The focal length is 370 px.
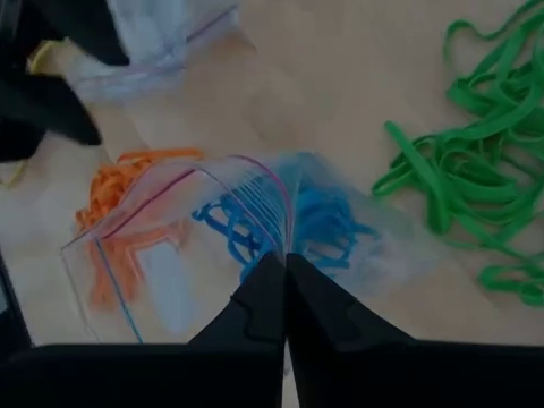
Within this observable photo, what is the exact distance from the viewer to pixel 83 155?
14.49 inches

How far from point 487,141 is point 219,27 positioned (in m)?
0.219

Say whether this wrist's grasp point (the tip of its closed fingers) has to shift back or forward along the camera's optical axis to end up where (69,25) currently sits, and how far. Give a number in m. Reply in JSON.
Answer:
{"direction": "forward", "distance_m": 0.034}

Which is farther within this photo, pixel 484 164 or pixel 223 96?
pixel 223 96

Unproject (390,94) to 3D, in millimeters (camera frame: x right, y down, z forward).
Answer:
(76, -71, 245)

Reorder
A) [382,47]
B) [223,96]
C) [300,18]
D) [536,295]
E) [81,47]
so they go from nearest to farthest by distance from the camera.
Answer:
1. [81,47]
2. [536,295]
3. [382,47]
4. [300,18]
5. [223,96]

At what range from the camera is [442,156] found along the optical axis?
8.41 inches

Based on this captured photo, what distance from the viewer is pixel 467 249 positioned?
21.9 centimetres

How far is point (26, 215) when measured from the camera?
40.2 centimetres

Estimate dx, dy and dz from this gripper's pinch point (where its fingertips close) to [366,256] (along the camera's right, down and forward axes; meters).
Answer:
(0.058, 0.015, 0.130)

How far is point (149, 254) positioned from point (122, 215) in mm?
41

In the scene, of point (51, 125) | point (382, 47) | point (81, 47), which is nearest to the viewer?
point (81, 47)

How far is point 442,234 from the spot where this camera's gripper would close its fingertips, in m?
0.148

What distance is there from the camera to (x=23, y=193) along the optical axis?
0.409 meters

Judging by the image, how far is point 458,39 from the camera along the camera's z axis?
23.1cm

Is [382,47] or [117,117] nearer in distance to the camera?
[382,47]

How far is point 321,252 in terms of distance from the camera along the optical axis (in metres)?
0.241

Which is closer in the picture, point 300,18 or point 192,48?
point 300,18

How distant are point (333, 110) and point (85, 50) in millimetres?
165

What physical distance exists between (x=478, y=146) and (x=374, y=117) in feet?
0.211

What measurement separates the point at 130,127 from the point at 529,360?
0.357 m

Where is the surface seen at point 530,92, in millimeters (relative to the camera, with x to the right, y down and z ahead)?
(131, -57, 196)

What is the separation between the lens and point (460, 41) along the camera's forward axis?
0.231m

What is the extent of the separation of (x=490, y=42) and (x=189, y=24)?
0.748 ft

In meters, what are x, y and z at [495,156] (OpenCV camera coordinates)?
(0.121, -0.026, 0.209)

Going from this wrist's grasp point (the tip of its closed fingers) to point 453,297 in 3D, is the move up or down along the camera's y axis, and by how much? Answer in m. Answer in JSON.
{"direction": "down", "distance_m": 0.035}

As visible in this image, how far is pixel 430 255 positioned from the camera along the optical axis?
227 mm
